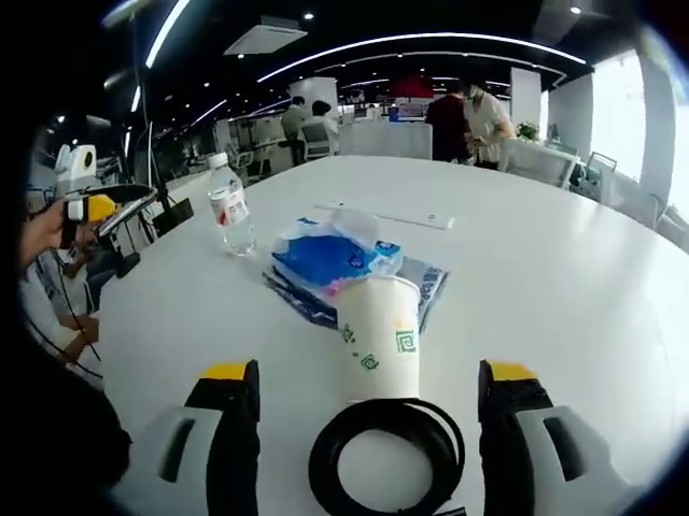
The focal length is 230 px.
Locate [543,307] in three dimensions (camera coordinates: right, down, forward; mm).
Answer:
(223, 57, 210)

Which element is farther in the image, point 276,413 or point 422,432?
point 276,413

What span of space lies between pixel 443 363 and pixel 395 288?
0.302ft

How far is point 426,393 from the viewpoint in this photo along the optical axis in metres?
0.160

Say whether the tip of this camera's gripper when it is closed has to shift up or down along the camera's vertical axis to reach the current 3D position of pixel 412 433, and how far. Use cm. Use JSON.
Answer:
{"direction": "down", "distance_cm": 7.2}

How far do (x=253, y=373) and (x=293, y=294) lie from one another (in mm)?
174

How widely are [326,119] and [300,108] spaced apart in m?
0.872

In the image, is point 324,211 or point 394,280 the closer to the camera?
point 394,280

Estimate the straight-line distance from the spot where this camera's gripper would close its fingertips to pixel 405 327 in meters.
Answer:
0.027

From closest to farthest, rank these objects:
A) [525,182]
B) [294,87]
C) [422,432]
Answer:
[422,432], [525,182], [294,87]

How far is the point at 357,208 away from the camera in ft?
1.560

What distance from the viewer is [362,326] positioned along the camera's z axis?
0.144m

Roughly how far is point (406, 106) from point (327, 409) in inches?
134.71

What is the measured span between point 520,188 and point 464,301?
23.34 inches

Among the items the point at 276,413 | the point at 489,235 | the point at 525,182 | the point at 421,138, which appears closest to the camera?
the point at 276,413

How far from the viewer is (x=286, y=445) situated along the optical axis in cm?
12.7

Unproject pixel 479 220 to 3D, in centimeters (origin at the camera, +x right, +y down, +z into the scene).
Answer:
(23.1, -8.0, 39.8)

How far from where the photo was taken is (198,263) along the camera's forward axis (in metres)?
0.353

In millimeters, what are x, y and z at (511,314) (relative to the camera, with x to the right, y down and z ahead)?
(170, 60, 212)

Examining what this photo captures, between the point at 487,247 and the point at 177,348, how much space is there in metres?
0.465

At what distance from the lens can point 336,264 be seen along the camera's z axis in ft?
0.786

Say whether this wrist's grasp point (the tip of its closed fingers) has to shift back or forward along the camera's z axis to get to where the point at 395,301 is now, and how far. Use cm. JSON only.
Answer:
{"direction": "forward", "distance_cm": 2.3}

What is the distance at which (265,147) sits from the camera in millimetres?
3810

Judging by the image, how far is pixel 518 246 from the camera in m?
0.318

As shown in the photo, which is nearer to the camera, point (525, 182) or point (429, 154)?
point (525, 182)

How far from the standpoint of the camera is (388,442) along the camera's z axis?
12.9 centimetres

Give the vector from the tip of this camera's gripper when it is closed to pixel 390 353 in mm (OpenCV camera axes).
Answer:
(6, 1, 4)
